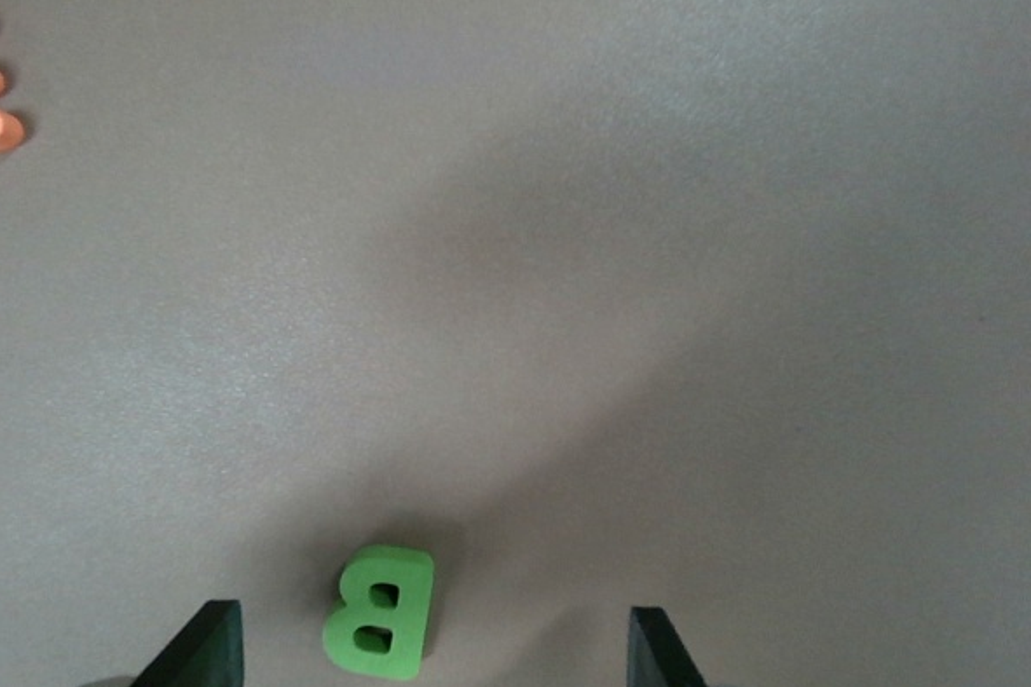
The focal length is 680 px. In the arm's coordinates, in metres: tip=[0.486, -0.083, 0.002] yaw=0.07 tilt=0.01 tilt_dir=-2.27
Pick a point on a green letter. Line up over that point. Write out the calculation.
Green letter: at (374, 637)
Going straight down, the gripper lands at: (438, 624)
Error right in the image: about -0.015 m
Error up in the image: about -0.002 m
Image right, in the arm's axes = (cos(yaw), sin(yaw)) = (cos(0.07), sin(0.07)) = (0.998, 0.070)
Image up, in the arm's axes = (-sin(yaw), cos(yaw)) = (-0.070, 0.998)
Move = error right * image right + error up * image up = -0.015 * (0.998, 0.070) + (-0.002) * (-0.070, 0.998) = (-0.015, -0.003) m
Target = tip + move = (0.486, -0.083) + (-0.015, -0.003) = (0.471, -0.086) m
Distance to move = sqrt((-0.015)^2 + (-0.003)^2) = 0.015 m
Lined up to begin with (within 0.02 m)? 0.015 < 0.02, so yes
